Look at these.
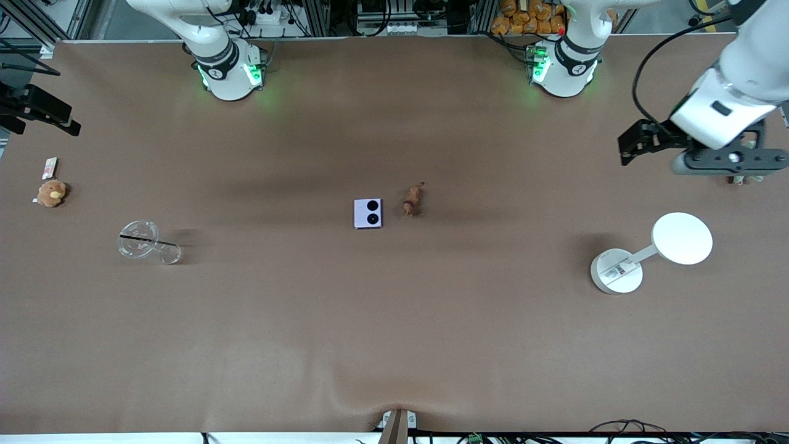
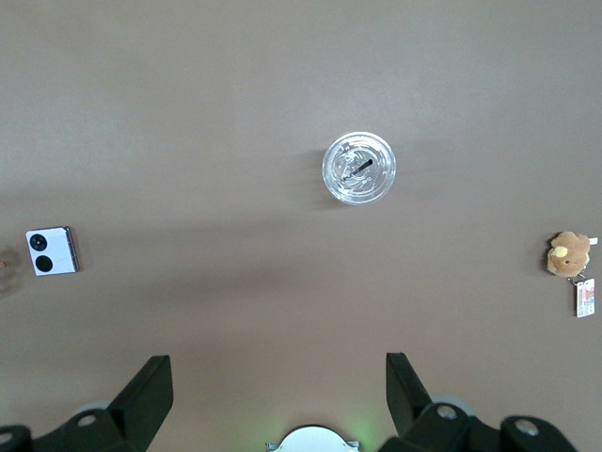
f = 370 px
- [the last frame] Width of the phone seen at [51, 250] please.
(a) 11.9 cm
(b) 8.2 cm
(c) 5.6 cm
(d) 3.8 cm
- (b)
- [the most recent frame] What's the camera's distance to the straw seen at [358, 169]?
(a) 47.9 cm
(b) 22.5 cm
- (a)
